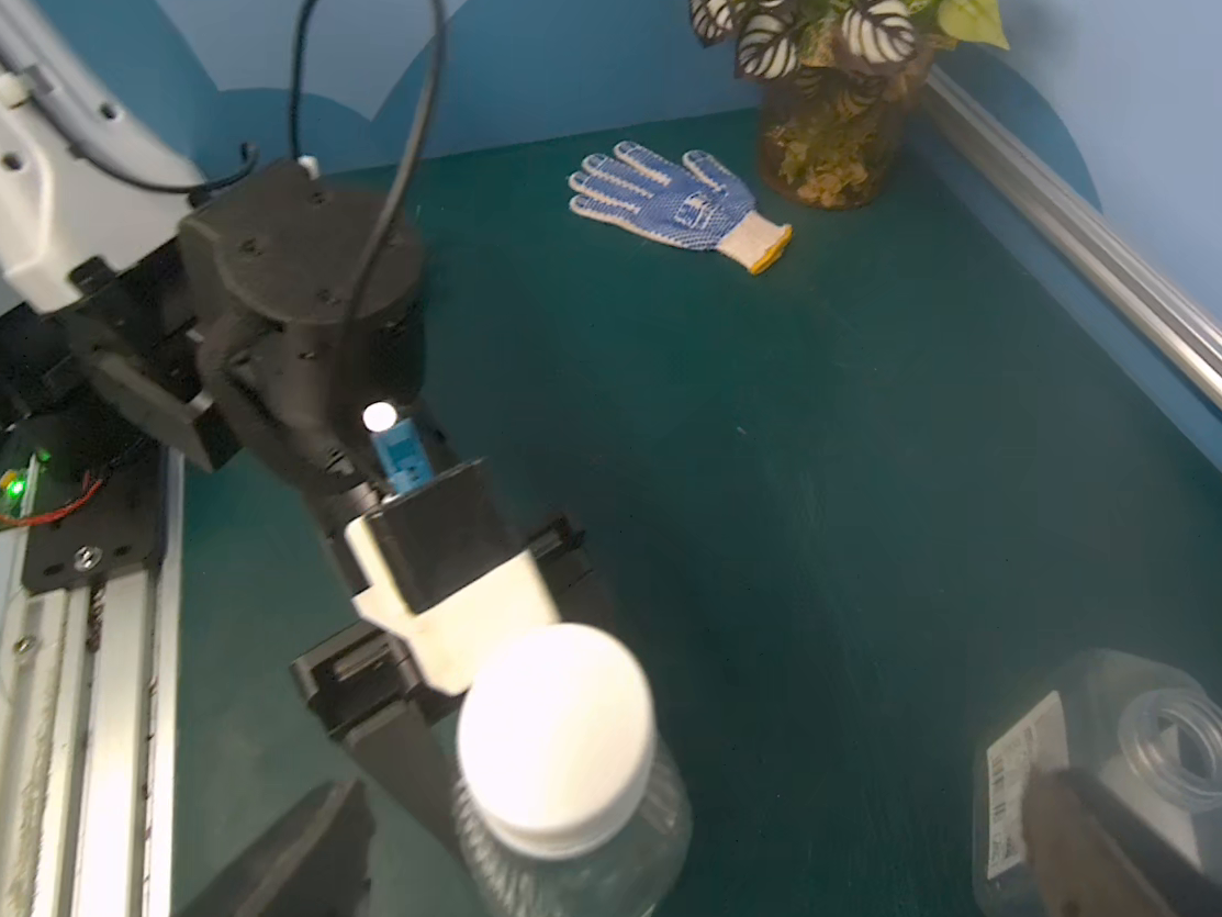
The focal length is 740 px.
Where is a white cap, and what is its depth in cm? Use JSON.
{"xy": [558, 718], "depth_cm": 14.5}
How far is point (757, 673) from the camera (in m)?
0.453
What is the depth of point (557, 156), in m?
0.782
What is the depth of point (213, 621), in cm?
44.5
